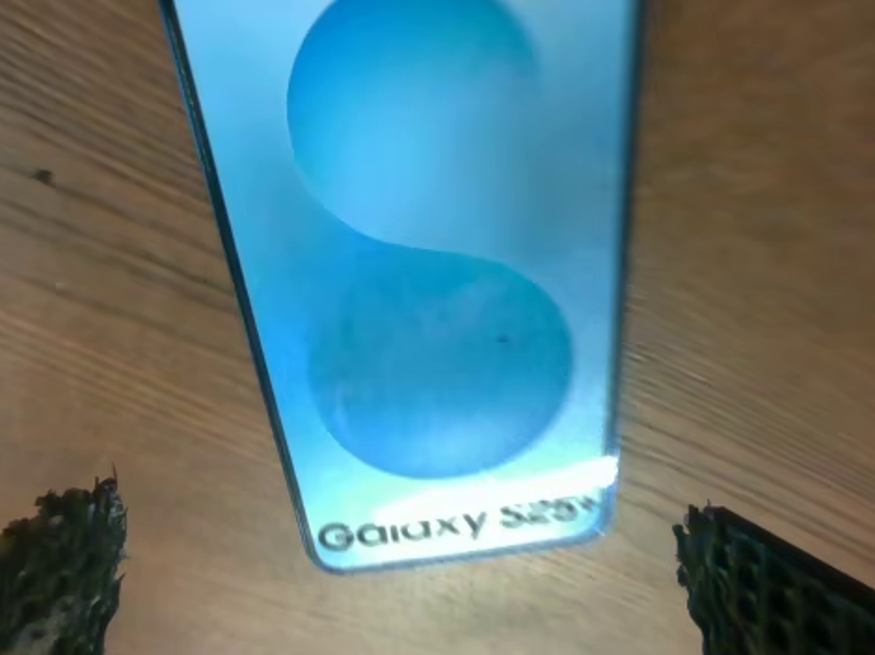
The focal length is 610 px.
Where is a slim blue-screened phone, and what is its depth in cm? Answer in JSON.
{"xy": [410, 108], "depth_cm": 10.4}
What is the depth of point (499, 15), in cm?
9.8
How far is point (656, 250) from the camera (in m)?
0.13
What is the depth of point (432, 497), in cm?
14.3
